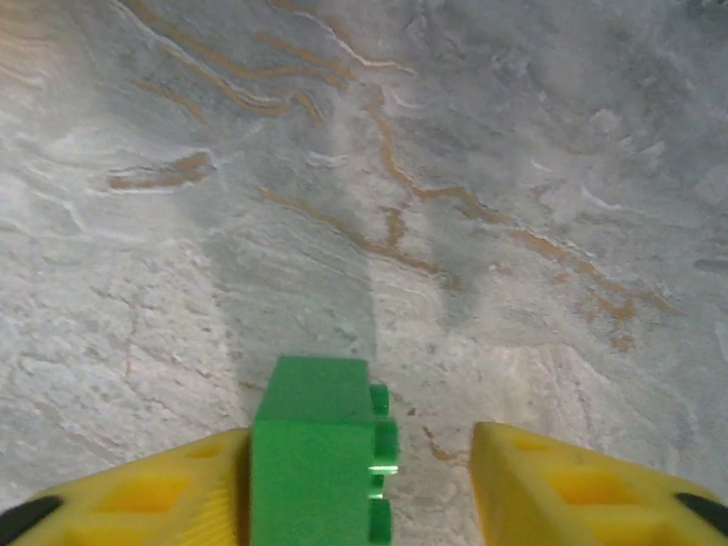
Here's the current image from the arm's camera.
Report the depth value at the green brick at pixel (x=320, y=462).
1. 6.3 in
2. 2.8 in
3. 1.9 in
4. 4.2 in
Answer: 2. 2.8 in
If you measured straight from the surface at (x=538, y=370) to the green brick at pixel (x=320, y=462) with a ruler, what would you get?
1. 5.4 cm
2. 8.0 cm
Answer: 1. 5.4 cm
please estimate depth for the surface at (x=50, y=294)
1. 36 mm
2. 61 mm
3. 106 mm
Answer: 3. 106 mm
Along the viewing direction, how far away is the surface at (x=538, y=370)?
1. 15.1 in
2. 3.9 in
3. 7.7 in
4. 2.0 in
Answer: 2. 3.9 in
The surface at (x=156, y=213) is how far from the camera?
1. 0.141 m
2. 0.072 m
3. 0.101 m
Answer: 3. 0.101 m
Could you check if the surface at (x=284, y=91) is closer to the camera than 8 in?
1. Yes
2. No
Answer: 1. Yes
